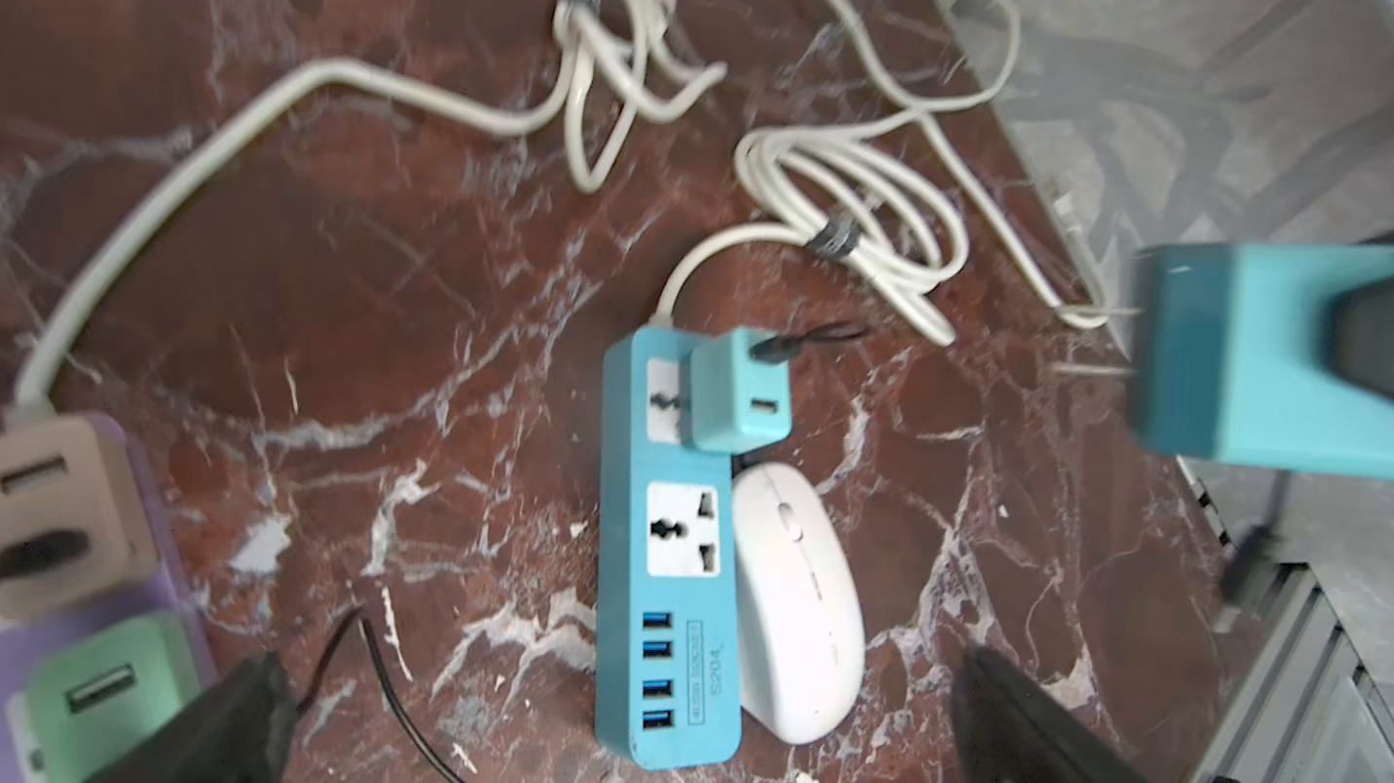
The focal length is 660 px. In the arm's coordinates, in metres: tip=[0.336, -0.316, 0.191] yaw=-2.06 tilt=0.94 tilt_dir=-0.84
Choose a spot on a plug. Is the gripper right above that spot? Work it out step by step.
Plug: pixel (48, 478)
Going straight down, the gripper lands at: (414, 636)
Gap right in the picture ≈ -0.101 m
Gap up in the picture ≈ 0.037 m
Picture right, in the arm's axes = (cos(yaw), sin(yaw)) = (cos(-2.06), sin(-2.06)) = (-0.470, -0.883)
Picture up, in the arm's axes = (-sin(yaw), cos(yaw)) = (0.883, -0.470)
Move = gap right × picture right + gap up × picture up = -0.101 × (-0.470, -0.883) + 0.037 × (0.883, -0.470) = (0.080, 0.072) m
Goal = tip + move = (0.336, -0.316) + (0.080, 0.072) = (0.416, -0.244) m
Distance to move = √(0.080² + 0.072²) = 0.108 m
Lined up (within 0.02 m)? 0.108 ≥ 0.02, so no
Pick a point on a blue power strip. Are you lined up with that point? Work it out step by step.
Blue power strip: pixel (666, 531)
Going straight down, the gripper lands at: (414, 636)
Gap right in the picture ≈ 0.093 m
Gap up in the picture ≈ 0.037 m
Picture right, in the arm's axes = (cos(yaw), sin(yaw)) = (cos(-2.06), sin(-2.06)) = (-0.470, -0.883)
Picture up, in the arm's axes = (-sin(yaw), cos(yaw)) = (0.883, -0.470)
Move = gap right × picture right + gap up × picture up = 0.093 × (-0.470, -0.883) + 0.037 × (0.883, -0.470) = (-0.011, -0.100) m
Goal = tip + move = (0.336, -0.316) + (-0.011, -0.100) = (0.325, -0.416) m
Distance to move = √((-0.011)² + (-0.100)²) = 0.101 m
Lined up (within 0.02 m)? 0.101 ≥ 0.02, so no
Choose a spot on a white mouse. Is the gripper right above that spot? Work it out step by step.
White mouse: pixel (803, 629)
Going straight down, the gripper lands at: (414, 636)
Gap right in the picture ≈ 0.153 m
Gap up in the picture ≈ 0.001 m
Picture right, in the arm's axes = (cos(yaw), sin(yaw)) = (cos(-2.06), sin(-2.06)) = (-0.470, -0.883)
Picture up, in the arm's axes = (-sin(yaw), cos(yaw)) = (0.883, -0.470)
Move = gap right × picture right + gap up × picture up = 0.153 × (-0.470, -0.883) + 0.001 × (0.883, -0.470) = (-0.071, -0.136) m
Goal = tip + move = (0.336, -0.316) + (-0.071, -0.136) = (0.265, -0.452) m
Distance to move = √((-0.071)² + (-0.136)²) = 0.153 m
Lined up (within 0.02 m)? 0.153 ≥ 0.02, so no
